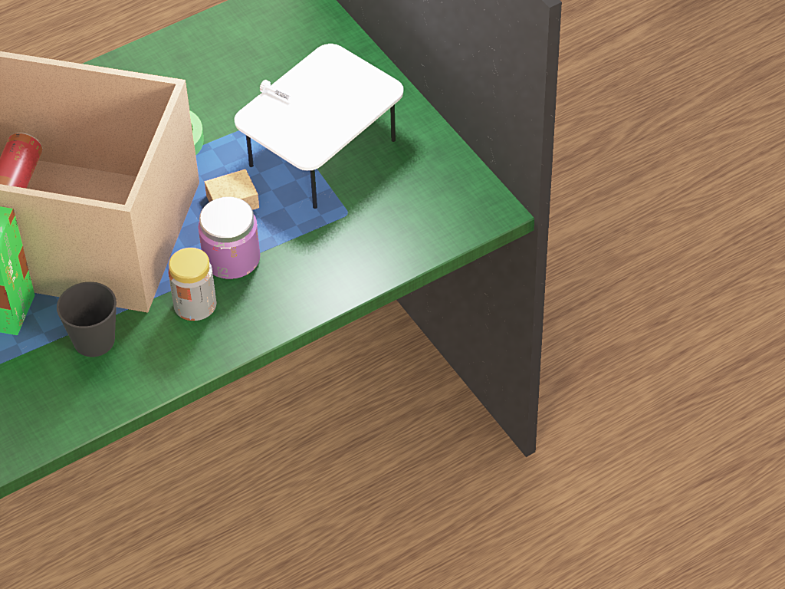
Estimate the camera's range to the jar at <229, 237>.
(a) 166 centimeters
(b) 522 centimeters
(c) 294 centimeters
(d) 925 centimeters
-> c
If I'm looking through this camera, how far away is the can at <19, 159>?
(a) 969 centimeters
(b) 303 centimeters
(c) 1734 centimeters
(d) 542 centimeters
-> b
Calculate the distance from the point at <41, 124> to the can at <19, 159>.
(a) 9 centimeters
(b) 20 centimeters
-> a
If I drew a straight line from the point at <501, 57> to the cup at <89, 317>, how long would it be?
(a) 21 centimeters
(b) 38 centimeters
(c) 70 centimeters
(d) 128 centimeters
-> c
What is the true 3D distance from the box at <233, 188> to the jar at <229, 237>?
(a) 16 centimeters
(b) 9 centimeters
(c) 51 centimeters
(d) 29 centimeters
-> a
